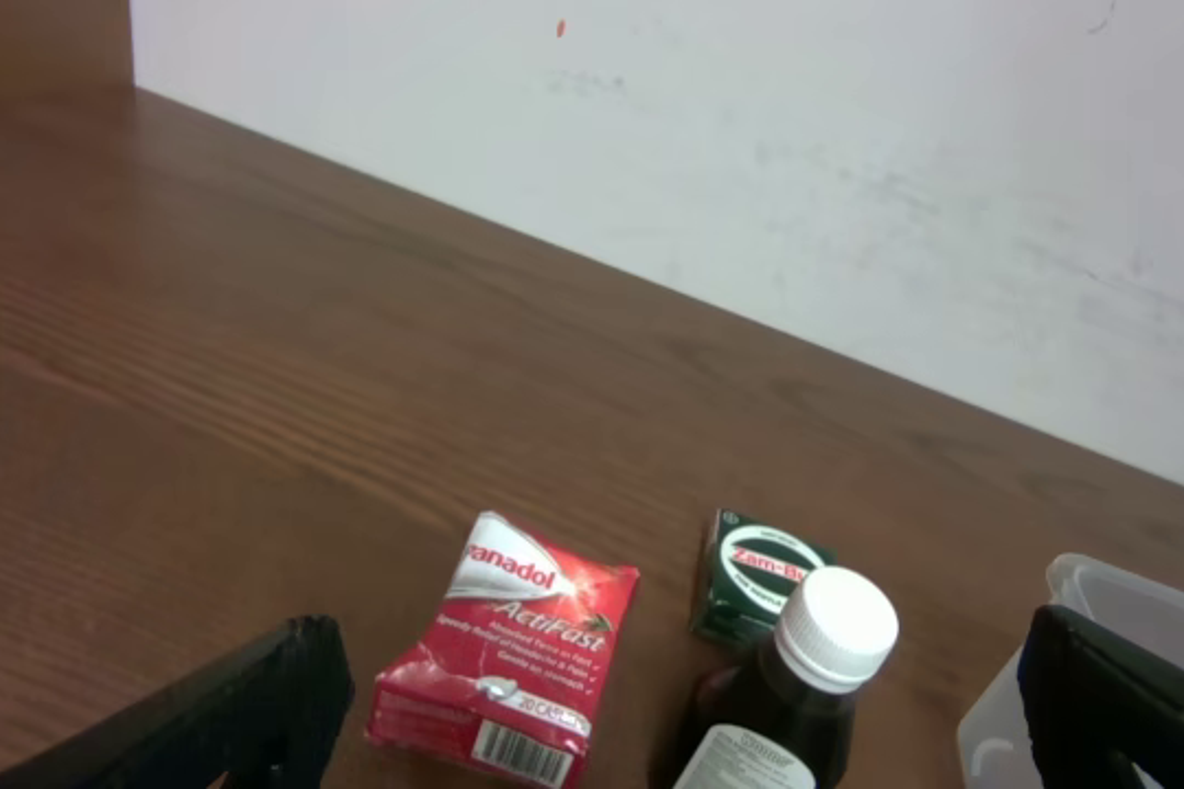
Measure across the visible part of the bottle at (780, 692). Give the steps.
Real span ≈ 3.8 cm
Edge pixels: (730, 668), (850, 727)
Span in the image = sqrt((850 - 730)^2 + (727 - 668)^2) = 134 px
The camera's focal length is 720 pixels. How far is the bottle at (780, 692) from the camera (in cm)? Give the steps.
Distance = focal length * real span / span in the image = 720 * 3.8 / 134 = 20.4 cm
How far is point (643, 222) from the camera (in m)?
0.610
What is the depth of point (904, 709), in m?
0.322
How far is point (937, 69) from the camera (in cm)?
52.0
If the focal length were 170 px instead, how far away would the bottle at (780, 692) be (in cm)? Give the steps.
Distance = focal length * real span / span in the image = 170 * 3.8 / 134 = 4.8 cm
